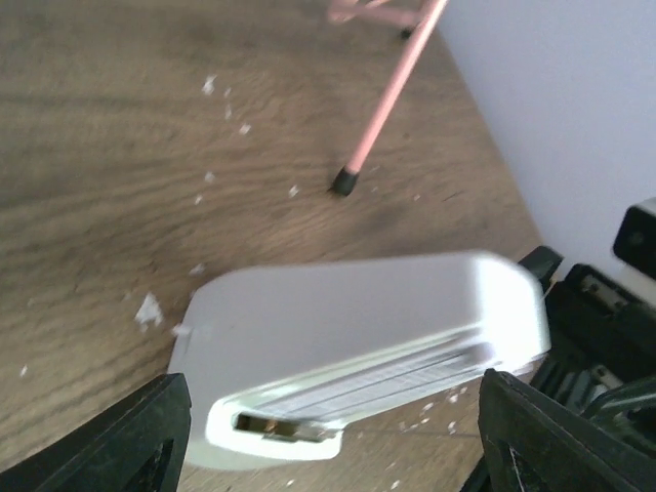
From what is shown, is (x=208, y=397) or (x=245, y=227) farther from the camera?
(x=245, y=227)

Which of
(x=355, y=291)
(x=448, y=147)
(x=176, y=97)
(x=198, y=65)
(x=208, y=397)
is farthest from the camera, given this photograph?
(x=448, y=147)

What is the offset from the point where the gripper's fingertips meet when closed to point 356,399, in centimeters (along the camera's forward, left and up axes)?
(8.7, -1.0, -3.3)

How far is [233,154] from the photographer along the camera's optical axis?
1.073 feet

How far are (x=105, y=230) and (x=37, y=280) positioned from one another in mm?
46

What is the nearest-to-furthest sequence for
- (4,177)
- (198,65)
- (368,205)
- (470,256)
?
(470,256), (4,177), (198,65), (368,205)

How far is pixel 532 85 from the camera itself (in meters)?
0.655

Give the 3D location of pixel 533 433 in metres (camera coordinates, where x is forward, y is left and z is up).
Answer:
(0.070, -0.035, -0.032)

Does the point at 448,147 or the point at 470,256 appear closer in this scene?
the point at 470,256

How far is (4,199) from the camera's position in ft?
0.720

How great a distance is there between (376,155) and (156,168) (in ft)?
0.811

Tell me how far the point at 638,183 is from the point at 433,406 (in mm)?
491

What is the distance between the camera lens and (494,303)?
129 millimetres

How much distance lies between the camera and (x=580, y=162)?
2.089 feet

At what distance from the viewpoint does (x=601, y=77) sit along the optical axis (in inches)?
23.33

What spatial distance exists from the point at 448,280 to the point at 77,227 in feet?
0.713

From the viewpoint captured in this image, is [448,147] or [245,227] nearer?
[245,227]

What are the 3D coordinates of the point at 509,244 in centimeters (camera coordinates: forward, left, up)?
(58.2, -25.9, 0.7)

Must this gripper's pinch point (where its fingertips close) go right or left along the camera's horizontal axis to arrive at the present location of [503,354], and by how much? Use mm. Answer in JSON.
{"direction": "right", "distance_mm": 54}

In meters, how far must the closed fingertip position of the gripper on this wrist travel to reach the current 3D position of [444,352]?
0.061

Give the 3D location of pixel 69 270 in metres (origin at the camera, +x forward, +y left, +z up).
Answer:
(0.227, 0.150, -0.012)

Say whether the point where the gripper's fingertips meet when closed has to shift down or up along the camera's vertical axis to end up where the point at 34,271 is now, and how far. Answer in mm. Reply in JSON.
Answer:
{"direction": "up", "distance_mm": 23}

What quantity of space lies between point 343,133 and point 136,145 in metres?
0.215

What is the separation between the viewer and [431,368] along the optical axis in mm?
151

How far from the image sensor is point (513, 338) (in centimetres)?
12.9

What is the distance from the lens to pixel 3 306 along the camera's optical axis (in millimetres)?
204

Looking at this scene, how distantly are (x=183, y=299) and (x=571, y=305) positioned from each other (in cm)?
27.7
